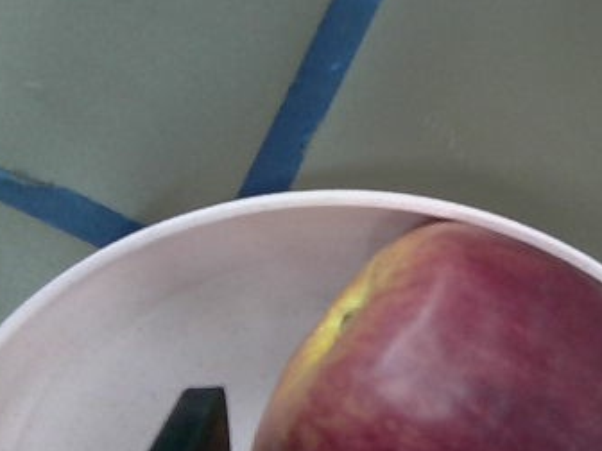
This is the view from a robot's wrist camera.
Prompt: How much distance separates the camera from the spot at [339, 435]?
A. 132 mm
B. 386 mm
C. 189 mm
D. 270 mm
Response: A. 132 mm

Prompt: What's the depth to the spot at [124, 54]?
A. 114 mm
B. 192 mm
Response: B. 192 mm

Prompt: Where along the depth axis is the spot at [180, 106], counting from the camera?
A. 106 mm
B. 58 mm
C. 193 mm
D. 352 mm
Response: C. 193 mm

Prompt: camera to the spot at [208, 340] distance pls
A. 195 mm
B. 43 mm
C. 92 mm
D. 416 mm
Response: A. 195 mm

